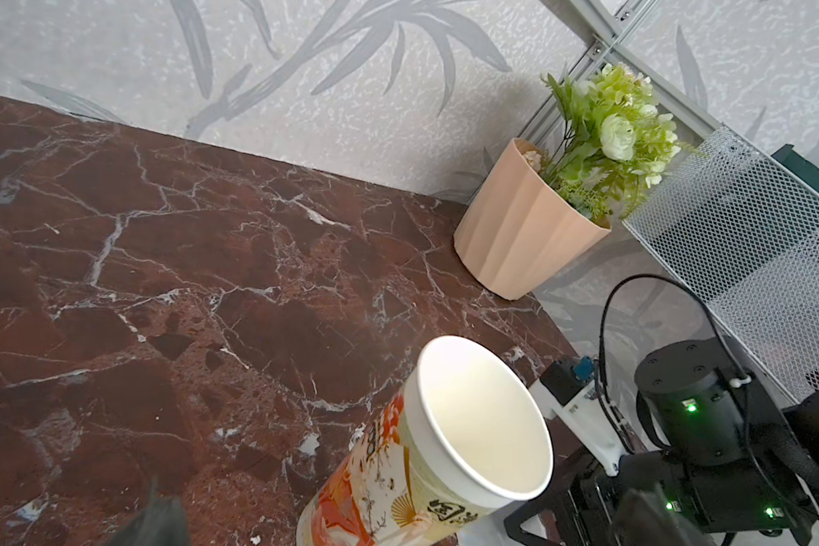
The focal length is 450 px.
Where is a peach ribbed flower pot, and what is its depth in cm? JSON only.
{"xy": [519, 231], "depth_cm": 65.4}
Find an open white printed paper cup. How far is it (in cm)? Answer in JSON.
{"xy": [387, 506], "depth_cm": 23.5}
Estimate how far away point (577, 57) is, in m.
0.836
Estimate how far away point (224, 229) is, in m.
0.462
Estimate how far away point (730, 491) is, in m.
0.300
